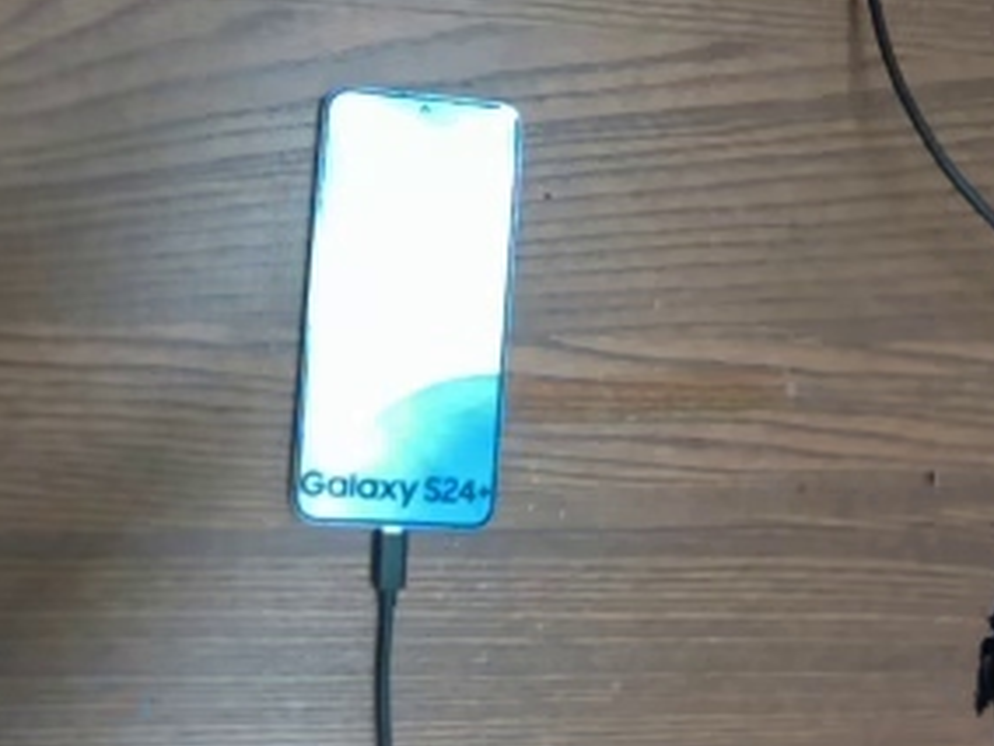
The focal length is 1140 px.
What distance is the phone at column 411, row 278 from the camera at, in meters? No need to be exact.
approx. 0.42 m
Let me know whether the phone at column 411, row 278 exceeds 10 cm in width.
nope
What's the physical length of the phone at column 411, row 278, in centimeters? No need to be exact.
approx. 16 cm
